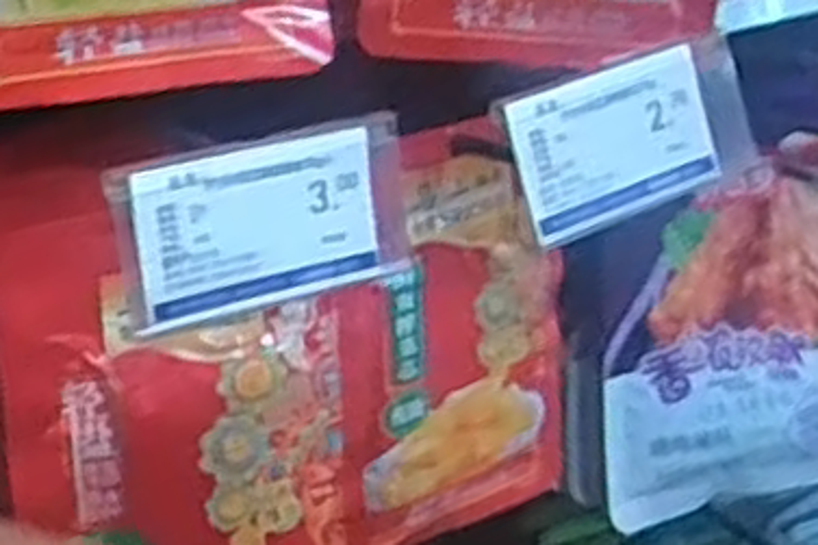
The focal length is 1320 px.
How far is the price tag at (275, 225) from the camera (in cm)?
33.7
